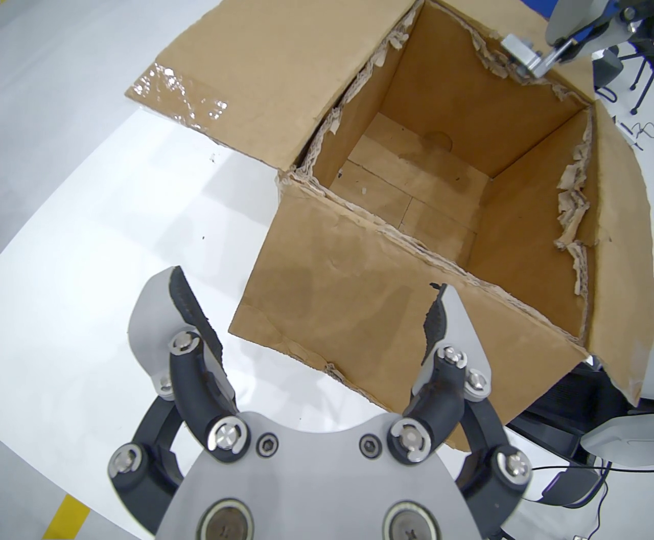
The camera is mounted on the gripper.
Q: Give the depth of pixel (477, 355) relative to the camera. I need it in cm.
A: 8.8 cm.
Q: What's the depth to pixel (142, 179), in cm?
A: 29.8 cm.
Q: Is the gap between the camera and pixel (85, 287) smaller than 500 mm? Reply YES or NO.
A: YES.
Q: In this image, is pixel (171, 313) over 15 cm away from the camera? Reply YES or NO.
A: NO.
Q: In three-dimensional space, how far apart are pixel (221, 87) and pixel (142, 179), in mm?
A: 218 mm.
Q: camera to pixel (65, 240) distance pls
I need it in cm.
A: 26.5 cm.
